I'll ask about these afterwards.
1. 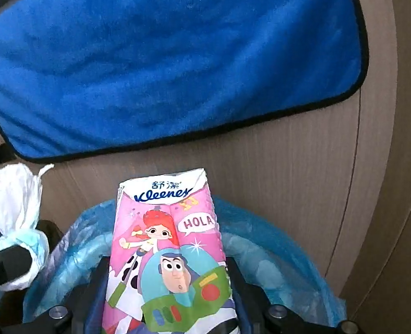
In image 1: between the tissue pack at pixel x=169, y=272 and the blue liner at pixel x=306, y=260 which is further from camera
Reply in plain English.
The blue liner is the farther one.
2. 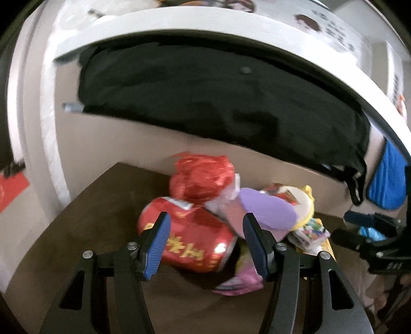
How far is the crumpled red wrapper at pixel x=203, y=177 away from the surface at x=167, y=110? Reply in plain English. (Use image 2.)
Just about 13.4 cm.
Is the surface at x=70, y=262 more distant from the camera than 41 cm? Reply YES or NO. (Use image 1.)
NO
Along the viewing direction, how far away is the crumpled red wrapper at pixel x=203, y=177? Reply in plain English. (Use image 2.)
Roughly 21.9 cm.
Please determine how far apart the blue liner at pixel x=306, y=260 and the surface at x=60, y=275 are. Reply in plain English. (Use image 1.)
21.3 cm
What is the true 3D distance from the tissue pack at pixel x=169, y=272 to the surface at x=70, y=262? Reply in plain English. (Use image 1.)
They're about 16.5 cm apart.
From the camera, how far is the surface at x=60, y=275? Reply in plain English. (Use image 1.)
It's 19.0 cm away.
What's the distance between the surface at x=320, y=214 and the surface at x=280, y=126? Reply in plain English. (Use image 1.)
Around 12.3 cm.
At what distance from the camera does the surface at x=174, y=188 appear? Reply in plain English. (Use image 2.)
I'd estimate 24.1 cm.
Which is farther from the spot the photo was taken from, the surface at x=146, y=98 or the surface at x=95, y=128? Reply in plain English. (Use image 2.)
Looks like the surface at x=95, y=128.
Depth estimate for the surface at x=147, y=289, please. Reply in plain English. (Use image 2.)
I'd say 13.0 cm.
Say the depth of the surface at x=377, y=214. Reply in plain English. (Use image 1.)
About 26.2 cm from the camera.
